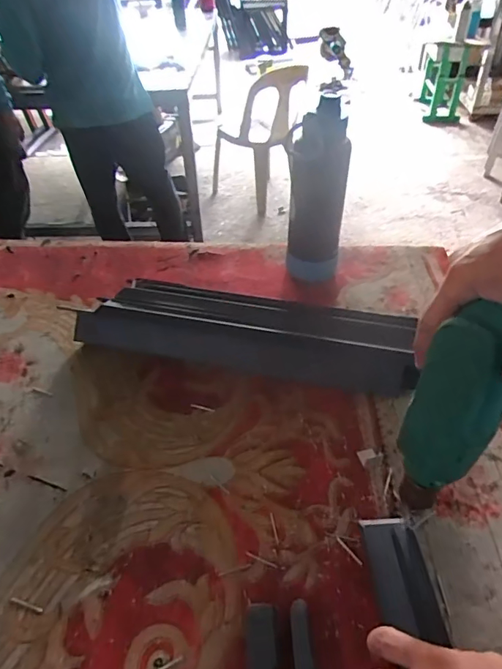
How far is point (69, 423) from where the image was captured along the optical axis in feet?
2.036

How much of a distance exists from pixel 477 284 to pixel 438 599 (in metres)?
0.317

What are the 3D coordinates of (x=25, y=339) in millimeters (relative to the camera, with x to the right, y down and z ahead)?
(-351, 7, 740)

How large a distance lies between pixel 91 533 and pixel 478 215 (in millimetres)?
2708

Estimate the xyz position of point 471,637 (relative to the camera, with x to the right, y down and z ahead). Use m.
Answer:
(0.198, 0.272, 0.424)

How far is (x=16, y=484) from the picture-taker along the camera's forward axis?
556mm

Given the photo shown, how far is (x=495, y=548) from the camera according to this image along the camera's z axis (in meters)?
0.484

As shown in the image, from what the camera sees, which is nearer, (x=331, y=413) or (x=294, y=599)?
(x=294, y=599)

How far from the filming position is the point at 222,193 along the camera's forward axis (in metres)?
2.845

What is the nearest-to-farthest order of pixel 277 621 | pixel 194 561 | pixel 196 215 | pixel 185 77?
1. pixel 277 621
2. pixel 194 561
3. pixel 185 77
4. pixel 196 215

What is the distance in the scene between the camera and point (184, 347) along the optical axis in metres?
0.681

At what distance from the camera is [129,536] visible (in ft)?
1.670

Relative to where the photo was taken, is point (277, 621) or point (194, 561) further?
point (194, 561)

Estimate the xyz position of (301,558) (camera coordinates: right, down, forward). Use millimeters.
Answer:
(52, 230, 488)

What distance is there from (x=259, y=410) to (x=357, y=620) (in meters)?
0.269

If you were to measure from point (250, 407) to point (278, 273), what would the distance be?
0.318m

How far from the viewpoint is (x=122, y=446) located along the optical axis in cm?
59.4

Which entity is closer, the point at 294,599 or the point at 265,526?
the point at 294,599

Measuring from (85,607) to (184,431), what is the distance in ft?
0.722

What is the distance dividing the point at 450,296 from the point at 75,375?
1.719 ft

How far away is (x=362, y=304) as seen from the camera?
804 millimetres

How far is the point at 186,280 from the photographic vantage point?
2.796ft

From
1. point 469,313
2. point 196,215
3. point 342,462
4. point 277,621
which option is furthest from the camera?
point 196,215
